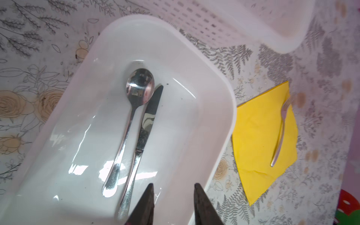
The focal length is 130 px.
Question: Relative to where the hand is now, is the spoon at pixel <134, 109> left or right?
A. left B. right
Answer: A

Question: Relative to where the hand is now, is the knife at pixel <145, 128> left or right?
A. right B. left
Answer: B

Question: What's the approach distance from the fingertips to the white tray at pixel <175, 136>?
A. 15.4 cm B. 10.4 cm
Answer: B

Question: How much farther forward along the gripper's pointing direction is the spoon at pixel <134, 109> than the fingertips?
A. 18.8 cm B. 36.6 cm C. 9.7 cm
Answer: C

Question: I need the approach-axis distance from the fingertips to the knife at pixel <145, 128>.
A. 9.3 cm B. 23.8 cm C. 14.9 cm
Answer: A

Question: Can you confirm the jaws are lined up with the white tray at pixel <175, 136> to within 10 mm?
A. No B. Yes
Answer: A

